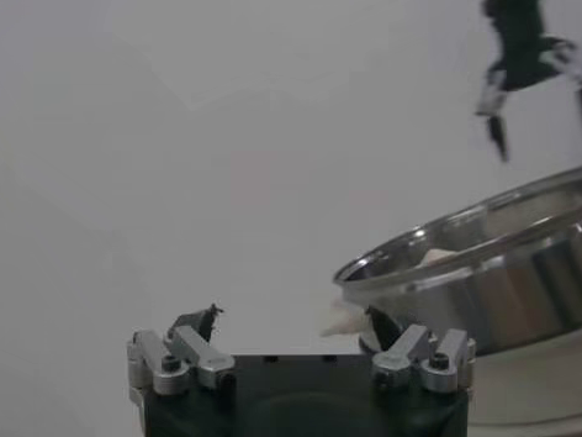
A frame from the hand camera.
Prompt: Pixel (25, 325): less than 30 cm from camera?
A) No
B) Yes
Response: A

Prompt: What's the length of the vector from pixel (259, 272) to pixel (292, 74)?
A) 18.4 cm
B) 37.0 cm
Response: B

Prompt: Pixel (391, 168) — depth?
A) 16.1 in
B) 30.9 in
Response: B

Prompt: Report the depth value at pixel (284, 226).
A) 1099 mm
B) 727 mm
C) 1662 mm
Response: B

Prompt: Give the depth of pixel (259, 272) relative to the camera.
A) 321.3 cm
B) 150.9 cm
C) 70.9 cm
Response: C

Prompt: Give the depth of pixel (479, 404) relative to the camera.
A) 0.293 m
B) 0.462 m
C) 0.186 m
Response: A

